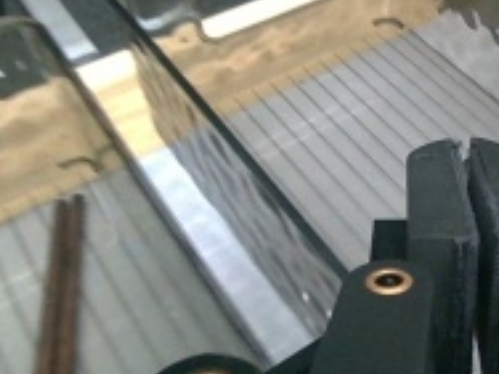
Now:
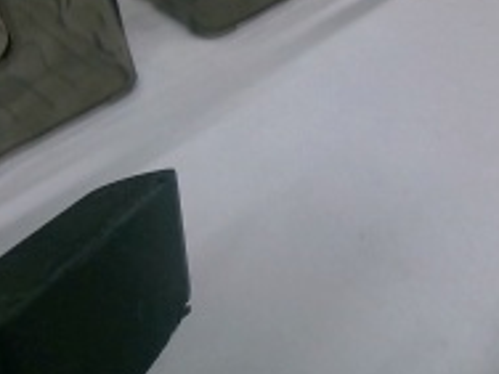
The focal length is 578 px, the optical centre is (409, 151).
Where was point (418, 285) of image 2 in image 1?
out of view
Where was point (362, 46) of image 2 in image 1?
out of view
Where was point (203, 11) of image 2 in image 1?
out of view
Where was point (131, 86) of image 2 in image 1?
out of view
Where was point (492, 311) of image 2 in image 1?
out of view
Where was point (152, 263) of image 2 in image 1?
on the gripper
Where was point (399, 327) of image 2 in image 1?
out of view
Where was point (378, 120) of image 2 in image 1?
out of view
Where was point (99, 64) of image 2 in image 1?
out of view
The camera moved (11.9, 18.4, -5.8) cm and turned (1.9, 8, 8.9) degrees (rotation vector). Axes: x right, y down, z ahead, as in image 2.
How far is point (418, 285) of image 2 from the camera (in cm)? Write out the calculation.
Match in image 1: out of view, so can't triangulate
Depth by eye ≈ 16.4 cm
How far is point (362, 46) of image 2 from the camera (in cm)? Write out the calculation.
Match in image 1: out of view, so can't triangulate
Depth by eye ≈ 23.5 cm
